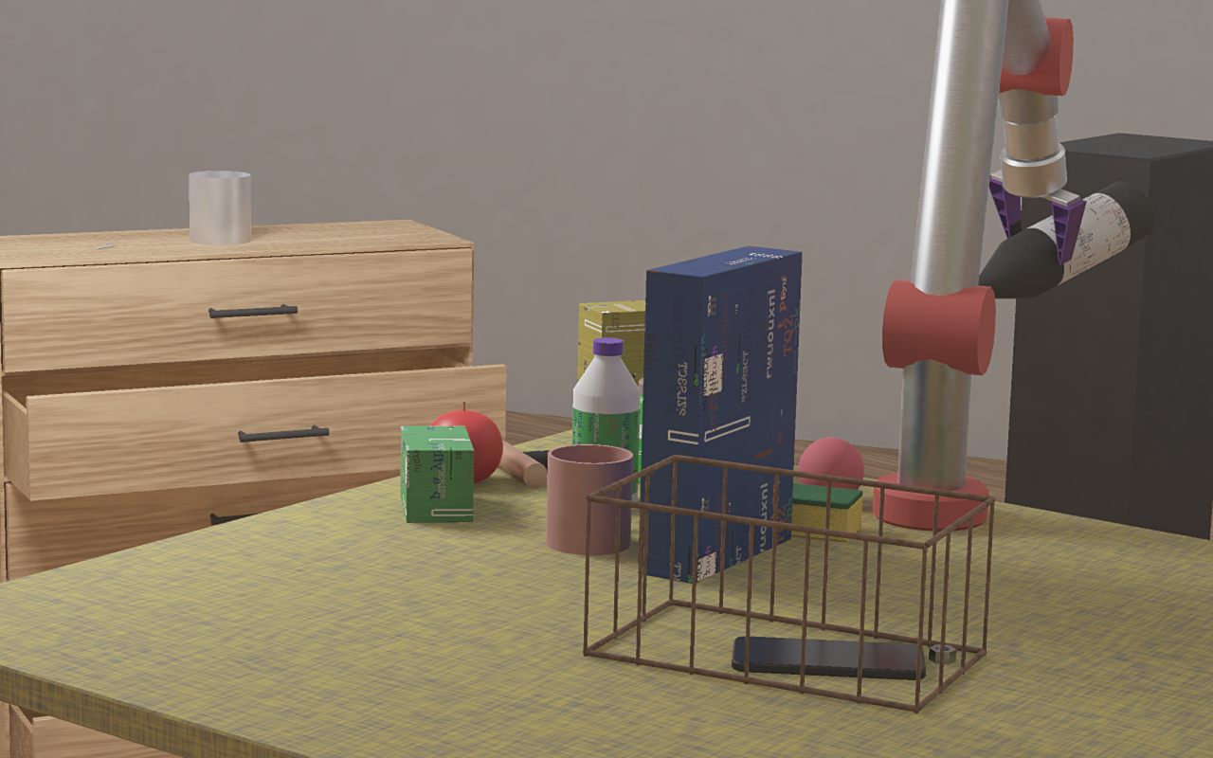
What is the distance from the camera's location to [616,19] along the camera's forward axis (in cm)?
593.9

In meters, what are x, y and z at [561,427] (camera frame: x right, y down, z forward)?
(-0.107, 0.115, 6.039)

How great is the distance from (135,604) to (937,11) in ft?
12.54

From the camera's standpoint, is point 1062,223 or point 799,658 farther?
point 1062,223

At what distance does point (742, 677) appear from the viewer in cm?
200.9

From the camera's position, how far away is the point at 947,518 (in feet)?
8.15

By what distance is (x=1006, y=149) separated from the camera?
2.93 meters

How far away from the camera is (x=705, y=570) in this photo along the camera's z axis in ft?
7.55

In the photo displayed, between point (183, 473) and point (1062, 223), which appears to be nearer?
point (1062, 223)

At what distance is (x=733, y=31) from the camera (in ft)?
19.20

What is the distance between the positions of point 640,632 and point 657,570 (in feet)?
0.86

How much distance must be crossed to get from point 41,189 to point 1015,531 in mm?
4477

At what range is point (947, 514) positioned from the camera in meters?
2.48

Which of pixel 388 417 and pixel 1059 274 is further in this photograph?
pixel 388 417

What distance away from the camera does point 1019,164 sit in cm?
291.5

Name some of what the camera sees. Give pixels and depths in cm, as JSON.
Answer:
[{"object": "box", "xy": [719, 402], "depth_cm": 228.6}, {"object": "bottle", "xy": [1095, 242], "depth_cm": 300.0}]

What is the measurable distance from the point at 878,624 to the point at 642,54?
12.860 ft

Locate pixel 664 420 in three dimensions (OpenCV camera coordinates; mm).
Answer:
(52, 37, 2274)
